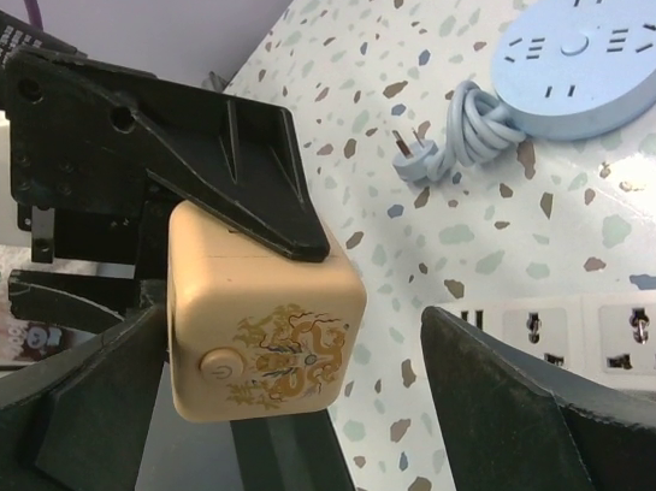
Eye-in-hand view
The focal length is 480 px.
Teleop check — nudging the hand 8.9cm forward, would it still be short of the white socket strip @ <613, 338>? no
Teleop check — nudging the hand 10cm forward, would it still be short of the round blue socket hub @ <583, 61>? yes
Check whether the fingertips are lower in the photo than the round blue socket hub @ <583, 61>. yes
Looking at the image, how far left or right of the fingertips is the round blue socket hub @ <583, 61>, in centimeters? right 17.3
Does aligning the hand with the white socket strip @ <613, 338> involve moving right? yes
